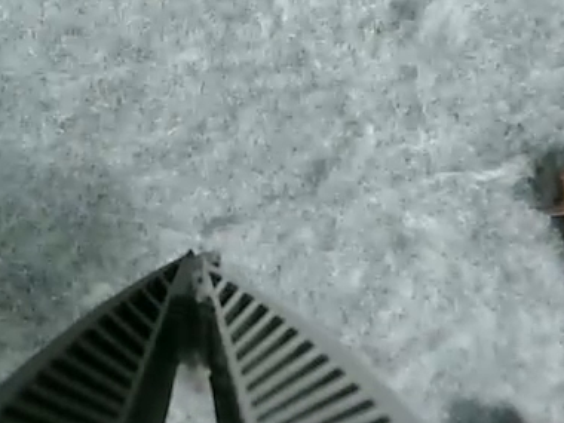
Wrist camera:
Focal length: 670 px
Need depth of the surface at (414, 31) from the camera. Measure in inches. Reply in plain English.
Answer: Relative to the camera, the surface at (414, 31) sits at a depth of 6.9 in.
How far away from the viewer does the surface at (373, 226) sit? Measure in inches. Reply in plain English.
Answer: The surface at (373, 226) lies at roughly 6.6 in from the camera.
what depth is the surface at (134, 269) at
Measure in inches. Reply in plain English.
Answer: Looking through the camera, the surface at (134, 269) is about 6.5 in away.
